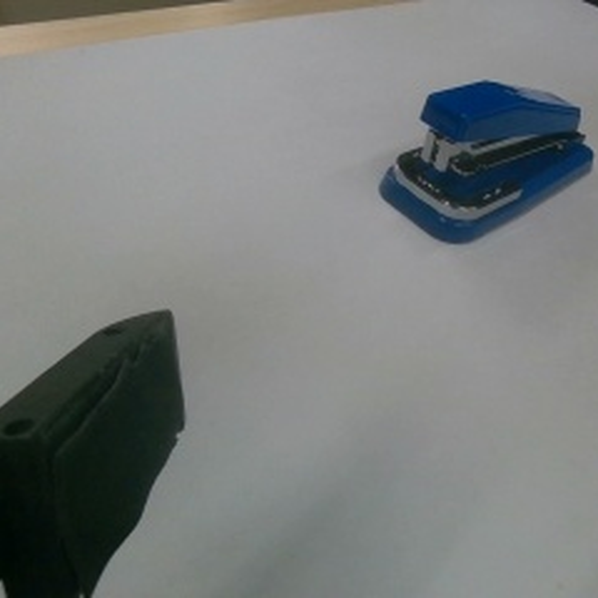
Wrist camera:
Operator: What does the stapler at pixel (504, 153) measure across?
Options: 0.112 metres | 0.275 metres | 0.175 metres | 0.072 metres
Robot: 0.072 metres
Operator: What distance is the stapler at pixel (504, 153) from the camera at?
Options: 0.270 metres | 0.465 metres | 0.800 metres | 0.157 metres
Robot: 0.270 metres
